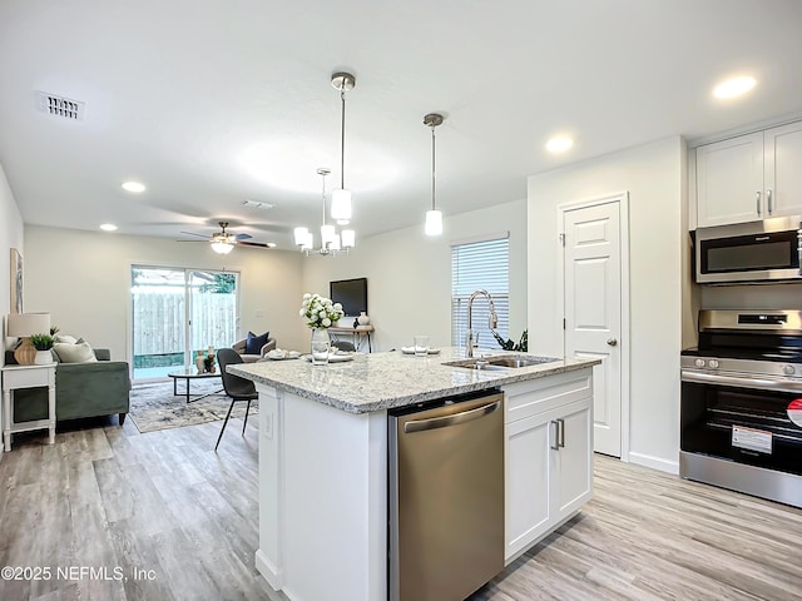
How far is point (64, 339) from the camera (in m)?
5.15
